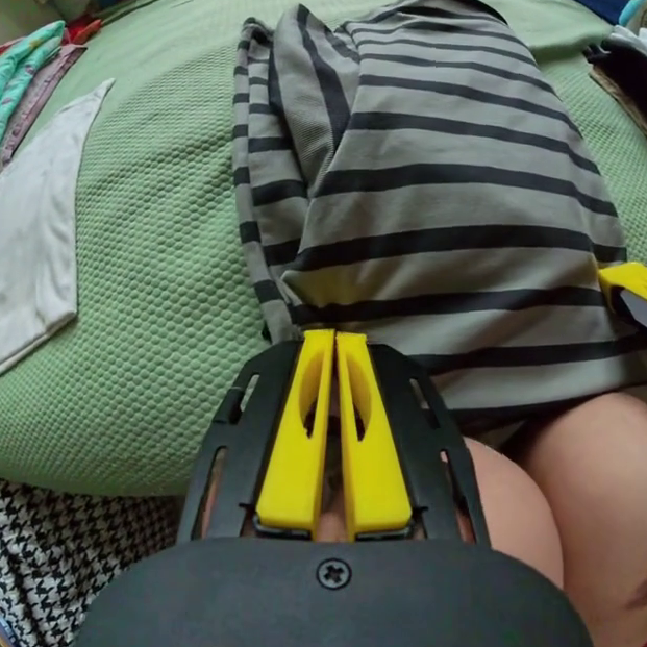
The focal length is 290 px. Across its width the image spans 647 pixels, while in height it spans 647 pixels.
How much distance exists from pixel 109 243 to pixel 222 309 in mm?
132

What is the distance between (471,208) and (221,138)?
211mm

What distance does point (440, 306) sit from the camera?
0.529 ft

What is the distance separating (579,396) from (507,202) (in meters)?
0.131

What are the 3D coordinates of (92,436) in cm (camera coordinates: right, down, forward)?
(-19.9, 9.0, 19.1)

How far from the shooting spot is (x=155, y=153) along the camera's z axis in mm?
219

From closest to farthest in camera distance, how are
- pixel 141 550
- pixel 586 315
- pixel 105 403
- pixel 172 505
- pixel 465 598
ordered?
pixel 465 598 < pixel 586 315 < pixel 105 403 < pixel 141 550 < pixel 172 505

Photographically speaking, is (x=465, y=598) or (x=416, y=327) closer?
(x=465, y=598)

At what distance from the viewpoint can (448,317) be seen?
15.8 cm

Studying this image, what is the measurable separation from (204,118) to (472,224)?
0.250 meters

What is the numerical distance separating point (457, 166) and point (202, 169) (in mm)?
197

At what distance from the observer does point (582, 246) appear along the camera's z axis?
139mm

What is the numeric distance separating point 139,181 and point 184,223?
0.246 feet

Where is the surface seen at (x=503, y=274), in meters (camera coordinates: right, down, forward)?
(0.106, -0.031, 0.152)

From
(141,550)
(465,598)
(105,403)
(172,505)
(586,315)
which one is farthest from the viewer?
(172,505)

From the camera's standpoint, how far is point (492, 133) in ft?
0.529

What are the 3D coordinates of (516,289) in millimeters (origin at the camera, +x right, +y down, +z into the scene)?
(112, -22, 148)

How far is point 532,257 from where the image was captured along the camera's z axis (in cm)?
14.7

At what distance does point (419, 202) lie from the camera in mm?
157

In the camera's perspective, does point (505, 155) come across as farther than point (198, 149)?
No

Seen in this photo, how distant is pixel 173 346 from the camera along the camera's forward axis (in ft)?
0.642

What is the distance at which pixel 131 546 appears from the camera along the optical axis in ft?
1.361

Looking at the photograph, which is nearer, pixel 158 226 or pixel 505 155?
pixel 505 155
